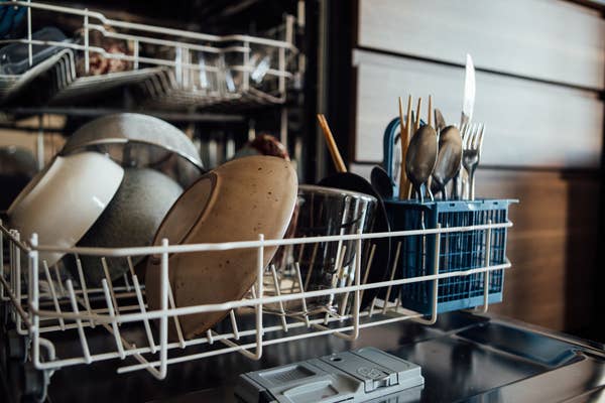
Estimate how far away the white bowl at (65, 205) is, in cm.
55.5
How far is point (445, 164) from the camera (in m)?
0.581
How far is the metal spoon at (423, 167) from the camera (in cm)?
55.6
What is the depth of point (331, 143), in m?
0.699
